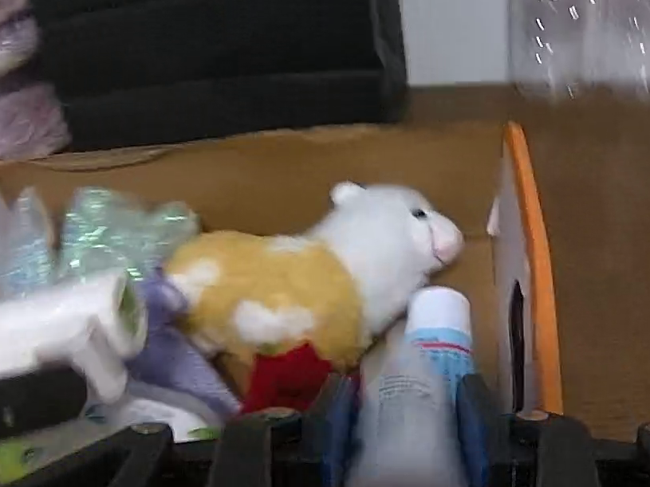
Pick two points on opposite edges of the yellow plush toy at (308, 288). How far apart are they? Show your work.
Real span: about 12.7 cm
Edges: (188, 334), (460, 232)
Apparent span = sqrt((460 - 188)^2 + (334 - 232)^2) = 290 px
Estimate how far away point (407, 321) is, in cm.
25.1
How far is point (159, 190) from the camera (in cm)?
30.6
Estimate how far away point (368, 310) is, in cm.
23.7
